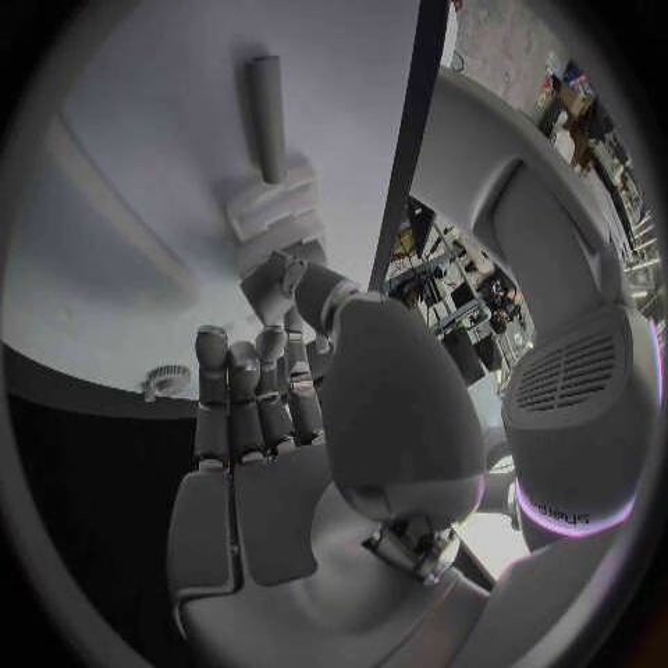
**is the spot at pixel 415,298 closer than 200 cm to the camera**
Yes

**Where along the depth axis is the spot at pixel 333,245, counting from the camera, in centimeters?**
16.1 cm

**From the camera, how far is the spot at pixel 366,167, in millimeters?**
111 mm

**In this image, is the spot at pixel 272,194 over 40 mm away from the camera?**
Yes

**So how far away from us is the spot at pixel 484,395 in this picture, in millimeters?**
2837 mm

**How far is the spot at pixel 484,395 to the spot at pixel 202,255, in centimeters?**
428.6 cm

